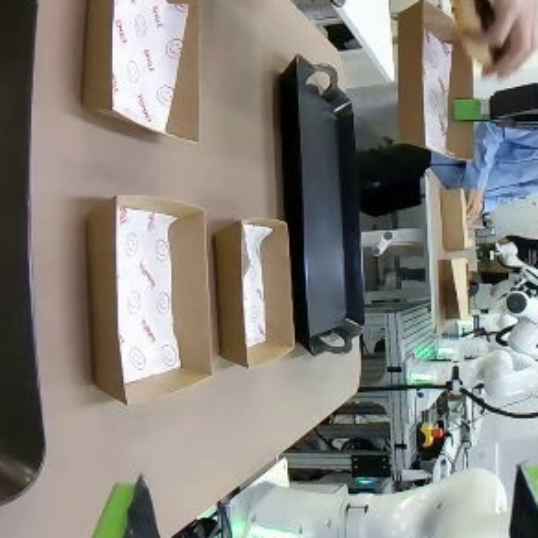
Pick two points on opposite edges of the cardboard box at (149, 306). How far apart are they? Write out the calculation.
Physical size ≈ 15.8 cm
Opposite edges: (145, 198), (154, 397)
Size in the image = √((154 - 145)² + (397 - 198)²) = 199 px
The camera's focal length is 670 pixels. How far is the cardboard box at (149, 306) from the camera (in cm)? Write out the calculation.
Distance from the camera = focal length · physical size / size in the image = 670 · 15.8 / 199 = 53.2 cm
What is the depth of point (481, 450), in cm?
286.4
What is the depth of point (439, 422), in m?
2.75
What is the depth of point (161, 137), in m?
0.57
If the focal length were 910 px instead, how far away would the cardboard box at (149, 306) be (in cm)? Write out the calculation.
Distance from the camera = focal length · physical size / size in the image = 910 · 15.8 / 199 = 72.3 cm
